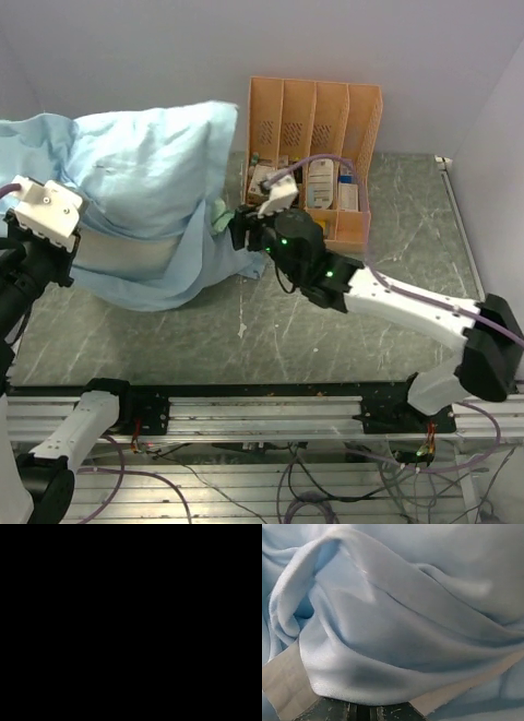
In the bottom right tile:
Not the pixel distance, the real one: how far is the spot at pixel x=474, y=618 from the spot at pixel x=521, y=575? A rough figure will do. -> about 3cm
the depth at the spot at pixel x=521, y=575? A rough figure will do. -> about 14cm
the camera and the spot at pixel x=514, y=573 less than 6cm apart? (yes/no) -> no
